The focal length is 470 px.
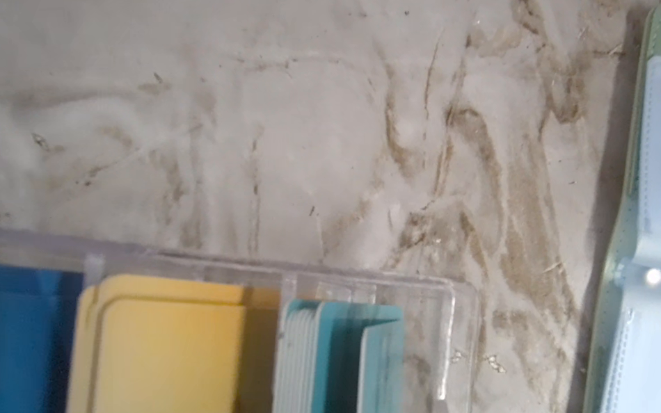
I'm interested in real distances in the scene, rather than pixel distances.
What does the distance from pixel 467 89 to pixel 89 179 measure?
0.115 m

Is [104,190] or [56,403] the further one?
[104,190]

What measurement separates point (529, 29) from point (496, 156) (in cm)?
3.9

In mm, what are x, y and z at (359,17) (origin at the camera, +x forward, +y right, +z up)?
(154, 10, 52)

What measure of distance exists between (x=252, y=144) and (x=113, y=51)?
47 mm

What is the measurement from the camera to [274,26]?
154mm

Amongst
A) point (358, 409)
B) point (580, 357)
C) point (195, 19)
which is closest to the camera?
point (358, 409)

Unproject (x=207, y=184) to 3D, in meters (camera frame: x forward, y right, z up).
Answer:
(0.147, -0.035, 0.005)

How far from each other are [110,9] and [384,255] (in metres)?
0.105

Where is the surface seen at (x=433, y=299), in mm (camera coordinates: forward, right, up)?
(137, 31, -27)

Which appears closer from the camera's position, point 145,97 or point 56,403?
point 56,403

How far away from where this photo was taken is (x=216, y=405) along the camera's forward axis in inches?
3.56

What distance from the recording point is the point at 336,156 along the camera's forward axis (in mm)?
147

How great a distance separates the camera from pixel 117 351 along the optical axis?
0.080 m

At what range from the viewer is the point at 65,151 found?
15.1cm

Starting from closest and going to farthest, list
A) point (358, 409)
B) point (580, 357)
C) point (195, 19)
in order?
point (358, 409) < point (580, 357) < point (195, 19)

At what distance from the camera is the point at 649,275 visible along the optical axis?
126 mm

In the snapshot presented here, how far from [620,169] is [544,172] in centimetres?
2.5

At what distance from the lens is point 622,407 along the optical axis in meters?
0.121

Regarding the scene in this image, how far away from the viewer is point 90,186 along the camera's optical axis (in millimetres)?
149

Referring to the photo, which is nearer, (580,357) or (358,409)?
(358,409)

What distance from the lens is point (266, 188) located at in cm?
14.6
